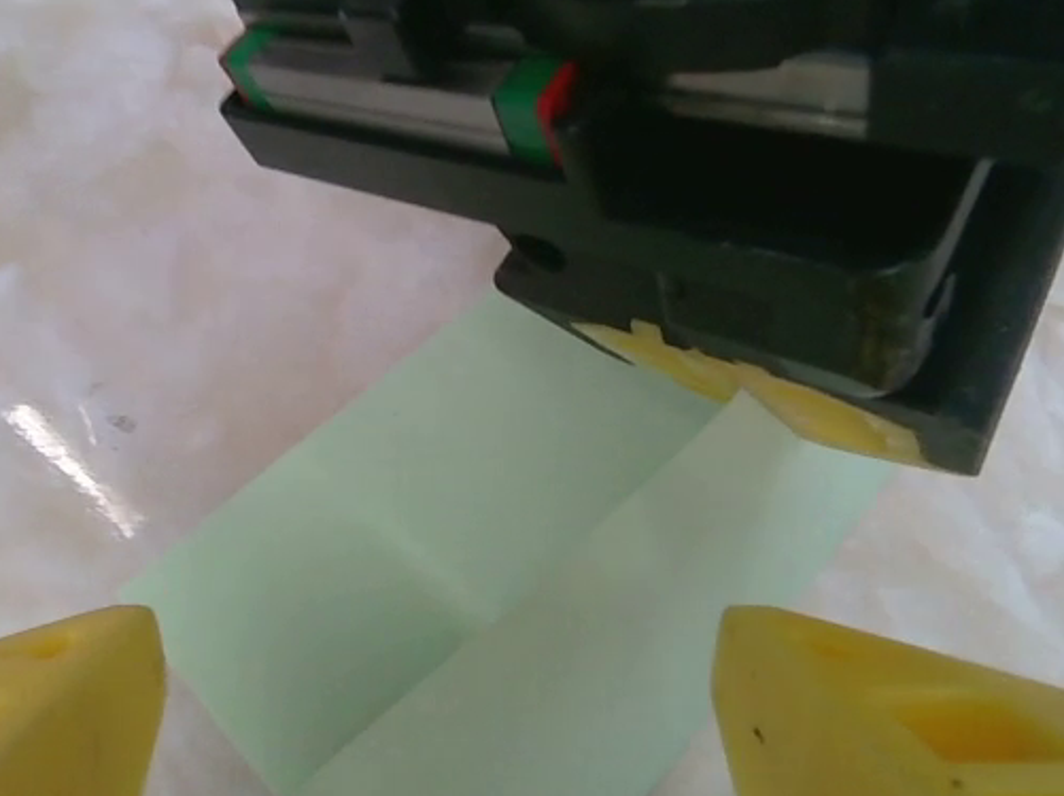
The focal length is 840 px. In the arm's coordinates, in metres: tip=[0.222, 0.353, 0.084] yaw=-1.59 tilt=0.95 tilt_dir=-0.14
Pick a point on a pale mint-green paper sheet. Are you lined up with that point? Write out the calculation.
Pale mint-green paper sheet: pixel (415, 518)
Spot straight below the gripper: (374, 698)
Offset right in the picture ≈ 0.007 m
Offset up in the picture ≈ 0.034 m
Picture right, in the arm's axes = (cos(yaw), sin(yaw)) = (cos(-1.59), sin(-1.59)) = (-0.019, -1.000)
Picture up, in the arm's axes = (-sin(yaw), cos(yaw)) = (1.000, -0.019)
Move = offset right × picture right + offset up × picture up = 0.007 × (-0.019, -1.000) + 0.034 × (1.000, -0.019) = (0.034, -0.008) m
Target = tip + move = (0.222, 0.353) + (0.034, -0.008) = (0.256, 0.345) m
Distance to move = √(0.034² + (-0.008)²) = 0.035 m
Lined up (within 0.02 m)? 0.035 ≥ 0.02, so no
